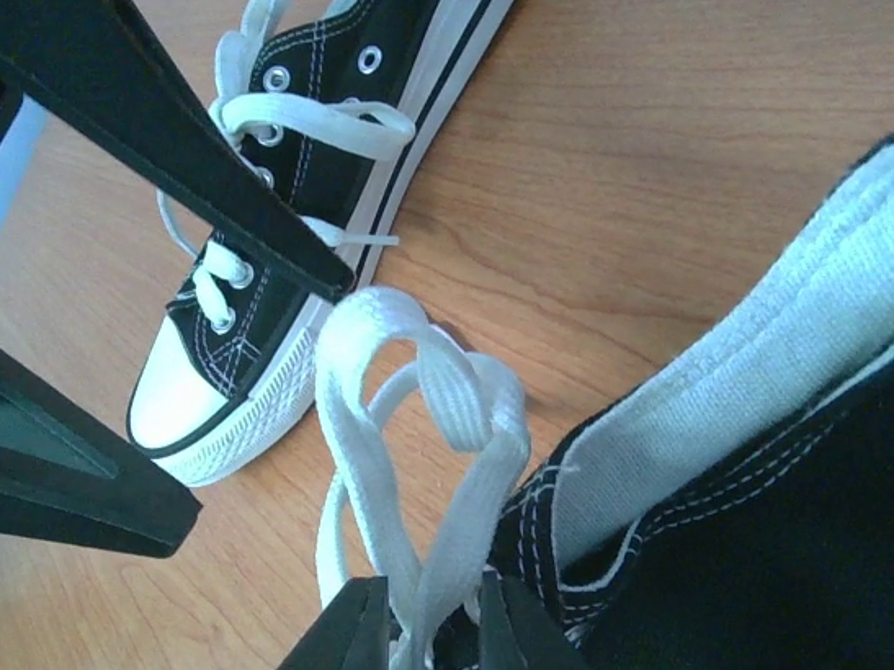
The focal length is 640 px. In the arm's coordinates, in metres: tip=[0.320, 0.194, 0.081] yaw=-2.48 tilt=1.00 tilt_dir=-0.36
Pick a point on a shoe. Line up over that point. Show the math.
Shoe: pixel (332, 107)
Going straight down, the gripper lands at: (441, 610)
Offset right in the image ≈ -0.061 m
Offset up in the image ≈ 0.149 m
Image right, in the arm's axes = (cos(yaw), sin(yaw)) = (cos(-2.48), sin(-2.48)) = (-0.789, -0.614)
Image up, in the arm's axes = (-sin(yaw), cos(yaw)) = (0.614, -0.789)
Move = offset right × image right + offset up × image up = -0.061 × (-0.789, -0.614) + 0.149 × (0.614, -0.789) = (0.140, -0.080) m
Target = tip + move = (0.320, 0.194) + (0.140, -0.080) = (0.460, 0.114) m
Distance to move = √(0.140² + (-0.080)²) = 0.161 m
Lined up before the move (within 0.02 m)? 0.161 ≥ 0.02, so no
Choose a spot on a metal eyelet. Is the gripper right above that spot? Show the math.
Metal eyelet: pixel (368, 61)
Going straight down, the gripper lands at: (441, 610)
Offset right in the image ≈ -0.054 m
Offset up in the image ≈ 0.170 m
Image right, in the arm's axes = (cos(yaw), sin(yaw)) = (cos(-2.48), sin(-2.48)) = (-0.789, -0.614)
Image up, in the arm's axes = (-sin(yaw), cos(yaw)) = (0.614, -0.789)
Move = offset right × image right + offset up × image up = -0.054 × (-0.789, -0.614) + 0.170 × (0.614, -0.789) = (0.147, -0.101) m
Target = tip + move = (0.320, 0.194) + (0.147, -0.101) = (0.467, 0.093) m
Distance to move = √(0.147² + (-0.101)²) = 0.178 m
Lined up (within 0.02 m)? 0.178 ≥ 0.02, so no
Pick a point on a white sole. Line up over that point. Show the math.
White sole: pixel (281, 396)
Going straight down, the gripper lands at: (441, 610)
Offset right in the image ≈ -0.111 m
Offset up in the image ≈ 0.071 m
Image right, in the arm's axes = (cos(yaw), sin(yaw)) = (cos(-2.48), sin(-2.48)) = (-0.789, -0.614)
Image up, in the arm's axes = (-sin(yaw), cos(yaw)) = (0.614, -0.789)
Move = offset right × image right + offset up × image up = -0.111 × (-0.789, -0.614) + 0.071 × (0.614, -0.789) = (0.131, 0.012) m
Target = tip + move = (0.320, 0.194) + (0.131, 0.012) = (0.451, 0.206) m
Distance to move = √(0.131² + 0.012²) = 0.132 m
Lined up before the move (within 0.02 m)? 0.132 ≥ 0.02, so no
